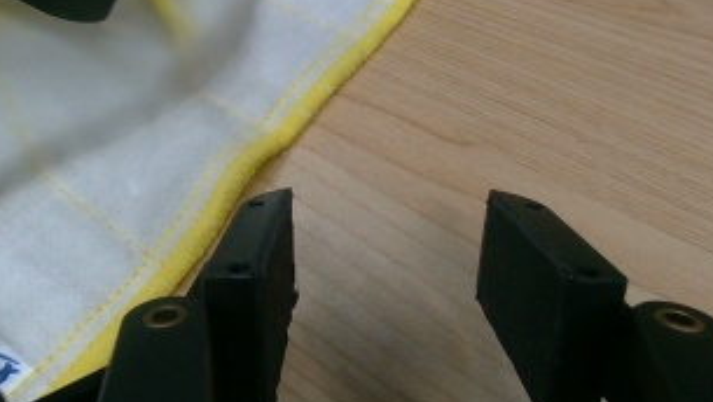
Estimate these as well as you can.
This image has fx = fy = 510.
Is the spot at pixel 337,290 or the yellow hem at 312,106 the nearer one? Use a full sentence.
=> Between the yellow hem at 312,106 and the spot at pixel 337,290, the nearer to the camera turns out to be the spot at pixel 337,290.
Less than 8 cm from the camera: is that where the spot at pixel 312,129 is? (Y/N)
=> N
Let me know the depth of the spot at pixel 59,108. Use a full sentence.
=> From the viewpoint of this photo, the spot at pixel 59,108 is 15 cm away.
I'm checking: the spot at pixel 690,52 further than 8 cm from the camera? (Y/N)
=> Y
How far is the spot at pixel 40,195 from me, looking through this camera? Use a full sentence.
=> The spot at pixel 40,195 appears at a camera distance of 13 cm.
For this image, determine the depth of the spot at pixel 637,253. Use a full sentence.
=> The distance from the camera to the spot at pixel 637,253 is 13 cm.
